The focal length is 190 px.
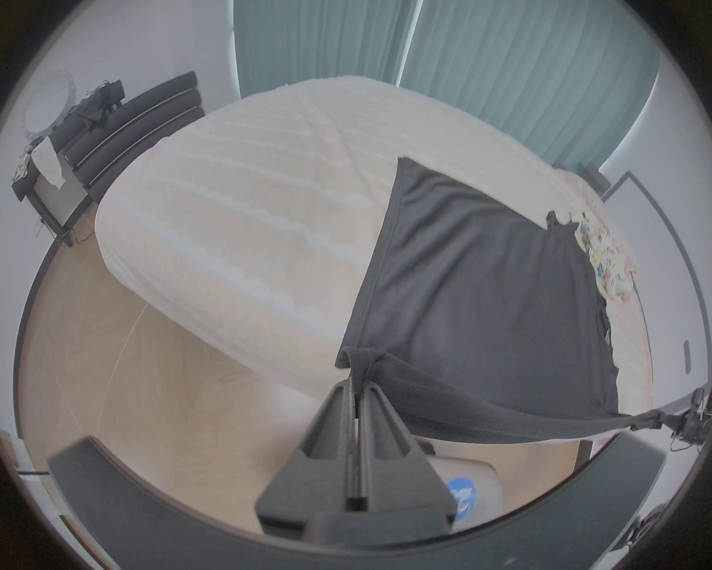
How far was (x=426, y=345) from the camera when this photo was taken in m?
0.167

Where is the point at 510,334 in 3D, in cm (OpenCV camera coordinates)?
(18.0, 5.7, 18.2)

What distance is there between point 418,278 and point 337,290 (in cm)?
8.3

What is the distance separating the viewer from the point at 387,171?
288 mm

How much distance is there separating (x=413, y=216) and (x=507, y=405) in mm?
239

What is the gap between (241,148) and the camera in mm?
274

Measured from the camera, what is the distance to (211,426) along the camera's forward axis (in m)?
0.405

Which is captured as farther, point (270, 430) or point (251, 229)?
point (270, 430)

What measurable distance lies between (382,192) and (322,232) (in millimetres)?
119

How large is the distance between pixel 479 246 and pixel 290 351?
26.4cm

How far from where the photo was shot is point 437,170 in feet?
1.059

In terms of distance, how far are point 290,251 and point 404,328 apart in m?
0.135

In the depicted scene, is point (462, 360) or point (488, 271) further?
point (488, 271)

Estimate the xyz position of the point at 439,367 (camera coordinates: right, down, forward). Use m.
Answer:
(0.078, 0.075, 0.160)

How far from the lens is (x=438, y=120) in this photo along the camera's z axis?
20.80 inches

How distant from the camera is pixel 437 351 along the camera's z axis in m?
0.166

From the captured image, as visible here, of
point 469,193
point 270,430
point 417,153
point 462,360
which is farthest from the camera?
point 270,430

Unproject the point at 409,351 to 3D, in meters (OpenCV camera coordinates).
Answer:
(0.048, 0.059, 0.163)

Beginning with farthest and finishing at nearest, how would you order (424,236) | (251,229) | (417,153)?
1. (417,153)
2. (424,236)
3. (251,229)

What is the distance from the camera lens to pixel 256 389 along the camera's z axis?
485mm

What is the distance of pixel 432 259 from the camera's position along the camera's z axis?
0.678ft

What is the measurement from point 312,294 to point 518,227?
1.240ft
